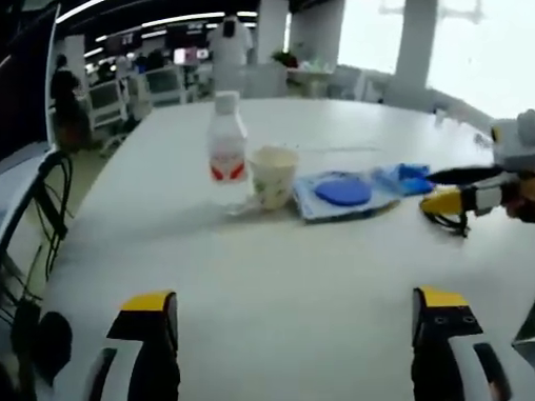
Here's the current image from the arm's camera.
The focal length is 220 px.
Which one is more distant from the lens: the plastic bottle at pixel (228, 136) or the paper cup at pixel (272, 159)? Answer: The paper cup lies farther out.
